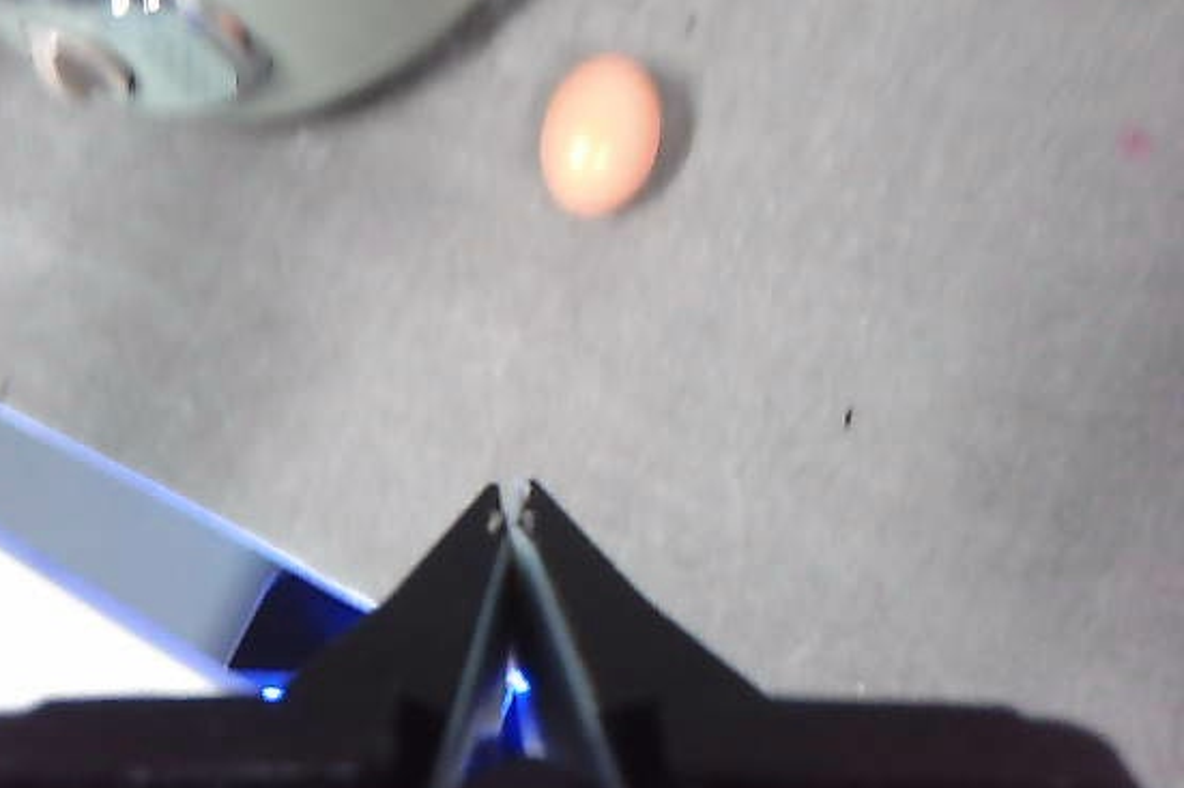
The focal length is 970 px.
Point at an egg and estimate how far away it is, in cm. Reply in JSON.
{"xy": [604, 119], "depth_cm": 33.9}
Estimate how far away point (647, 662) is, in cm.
8.4
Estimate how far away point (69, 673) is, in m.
0.384
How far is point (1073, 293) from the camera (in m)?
0.319
